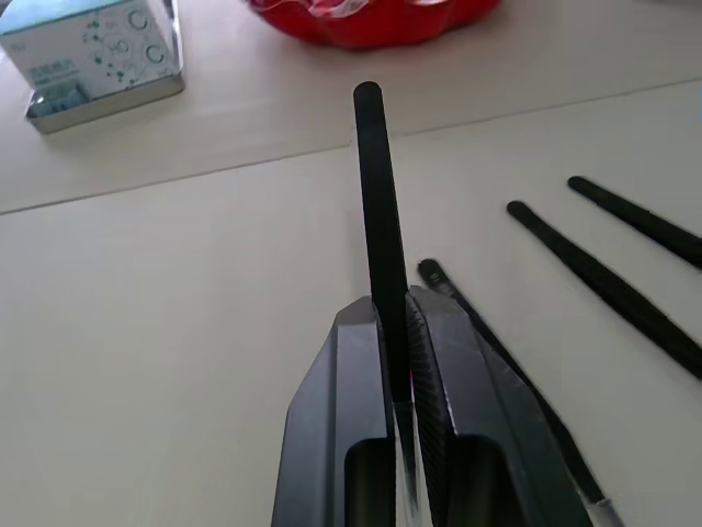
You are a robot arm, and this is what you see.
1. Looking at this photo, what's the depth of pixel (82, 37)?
279 millimetres
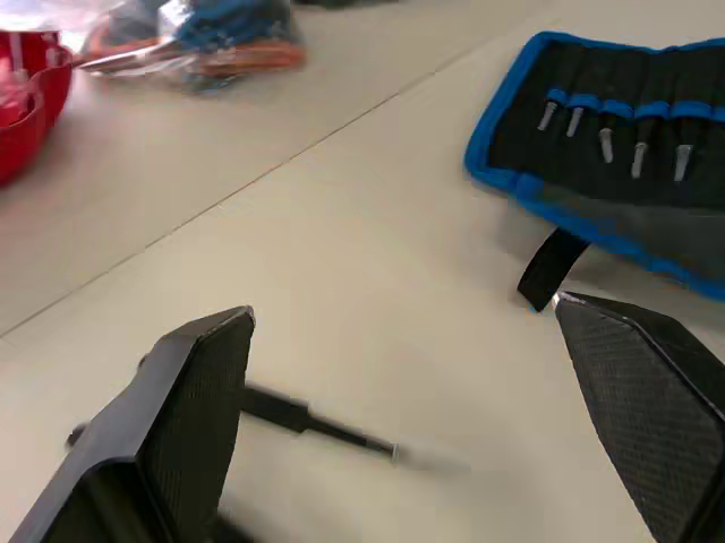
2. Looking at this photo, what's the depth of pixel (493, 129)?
245 millimetres
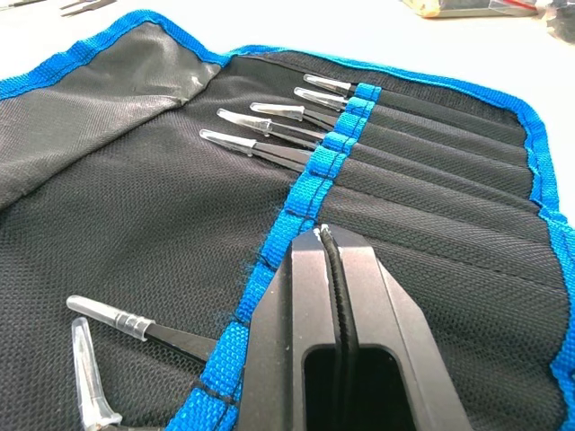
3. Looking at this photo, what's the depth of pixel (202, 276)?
108 millimetres
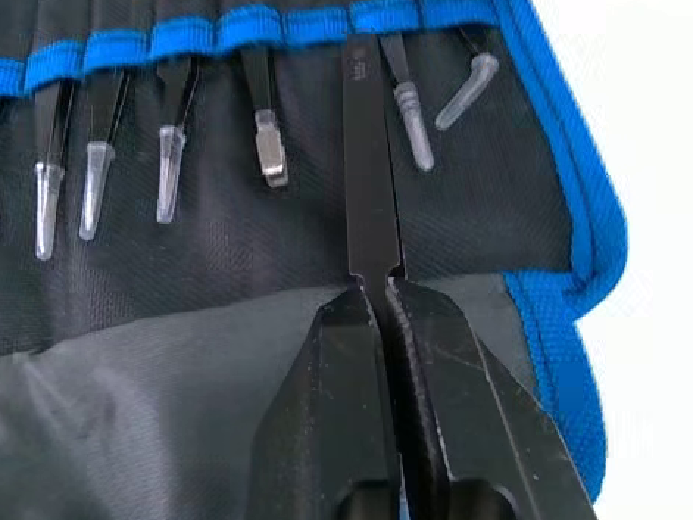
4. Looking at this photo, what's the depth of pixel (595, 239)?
130 millimetres
